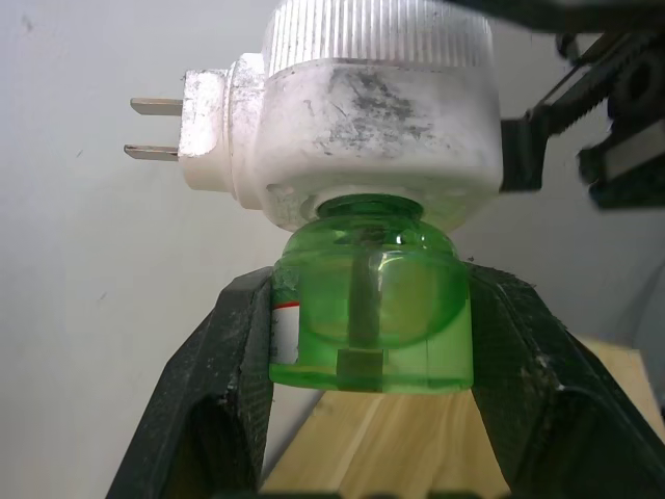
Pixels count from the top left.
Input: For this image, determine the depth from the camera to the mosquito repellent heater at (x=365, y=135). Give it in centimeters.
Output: 6.5 cm
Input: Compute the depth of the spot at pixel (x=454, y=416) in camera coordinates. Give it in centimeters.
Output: 36.7 cm
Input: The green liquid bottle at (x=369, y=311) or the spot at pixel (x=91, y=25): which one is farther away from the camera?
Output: The spot at pixel (x=91, y=25)
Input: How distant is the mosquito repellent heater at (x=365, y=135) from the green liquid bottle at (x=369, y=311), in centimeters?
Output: 3.0 cm
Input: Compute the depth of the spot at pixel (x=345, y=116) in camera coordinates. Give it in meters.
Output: 0.066 m
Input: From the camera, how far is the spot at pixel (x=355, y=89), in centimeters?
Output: 6.7 cm
